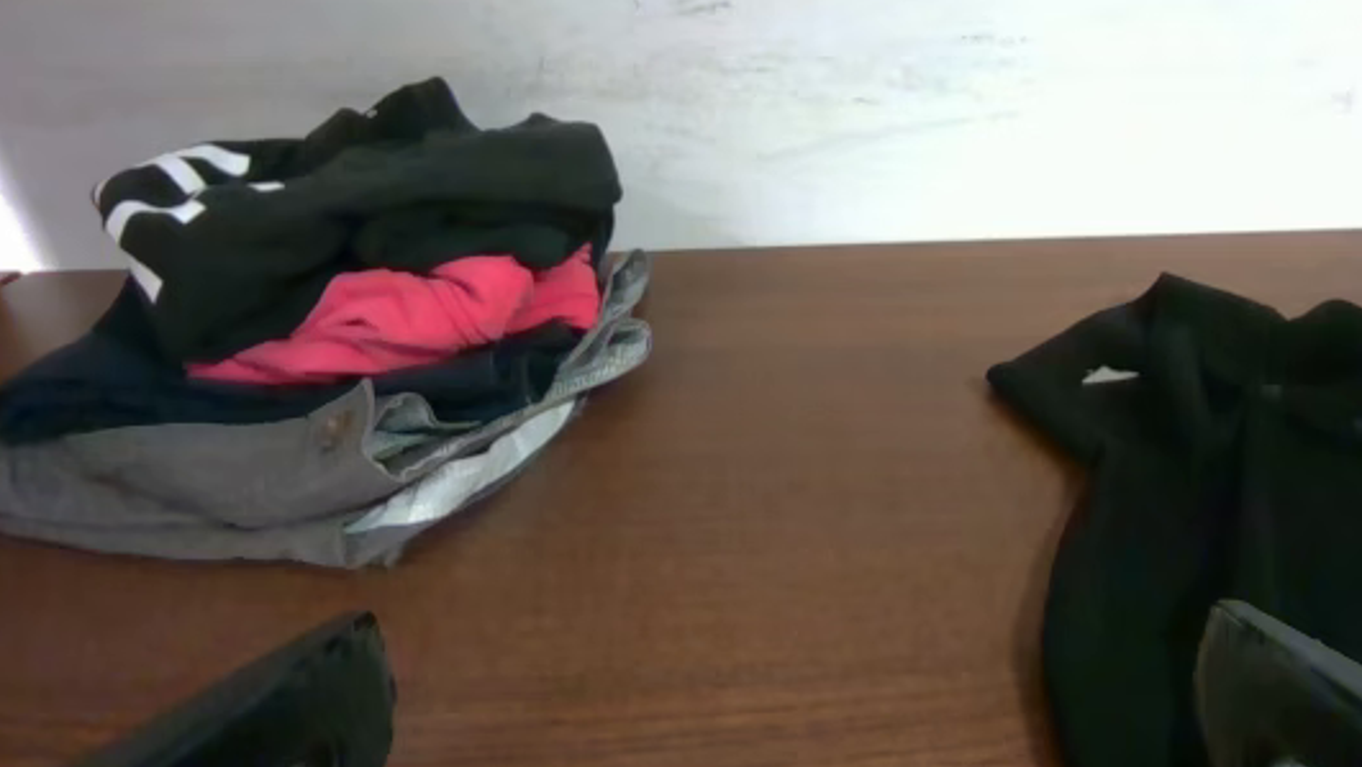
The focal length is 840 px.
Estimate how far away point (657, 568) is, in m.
0.341
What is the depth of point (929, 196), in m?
0.609
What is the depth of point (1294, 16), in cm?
55.3
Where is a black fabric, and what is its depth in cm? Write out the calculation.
Position in the image: (406, 191)
Opposite edges: (134, 272), (604, 142)
Apparent span = sqrt((604 - 134)**2 + (272 - 142)**2) = 488 px
Physical span ~ 21.6 cm
Depth = focal length * physical span / apparent span = 840 * 21.6 / 488 = 37.2 cm
